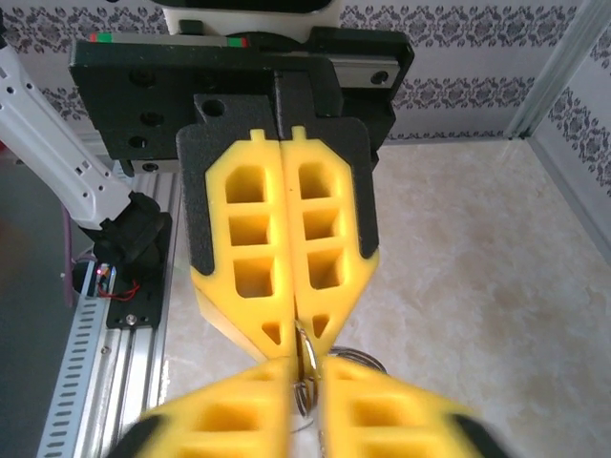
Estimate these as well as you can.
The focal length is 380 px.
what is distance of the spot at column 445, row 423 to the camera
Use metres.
roughly 0.061 metres

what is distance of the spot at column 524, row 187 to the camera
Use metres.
roughly 0.710 metres

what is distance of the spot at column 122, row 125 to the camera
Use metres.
roughly 0.115 metres

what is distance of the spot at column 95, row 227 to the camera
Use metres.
roughly 0.437 metres

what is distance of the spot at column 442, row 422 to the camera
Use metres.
roughly 0.061 metres

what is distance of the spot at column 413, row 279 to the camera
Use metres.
roughly 0.584 metres

